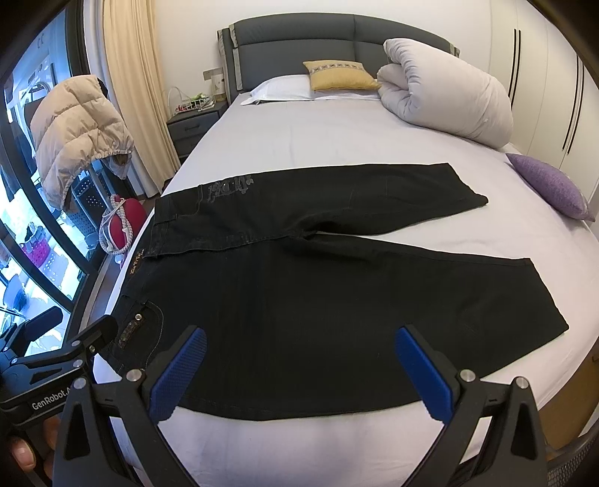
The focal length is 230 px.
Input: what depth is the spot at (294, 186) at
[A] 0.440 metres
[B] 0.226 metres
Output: [A]
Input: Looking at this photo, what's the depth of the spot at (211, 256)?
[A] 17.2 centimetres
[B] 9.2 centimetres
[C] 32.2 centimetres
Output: [C]
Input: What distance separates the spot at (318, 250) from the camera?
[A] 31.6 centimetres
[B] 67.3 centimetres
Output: [A]
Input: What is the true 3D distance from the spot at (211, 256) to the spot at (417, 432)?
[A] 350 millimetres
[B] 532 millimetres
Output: [A]
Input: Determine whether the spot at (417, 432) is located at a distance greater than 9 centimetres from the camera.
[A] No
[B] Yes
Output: [B]
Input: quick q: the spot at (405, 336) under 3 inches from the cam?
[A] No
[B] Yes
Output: [A]
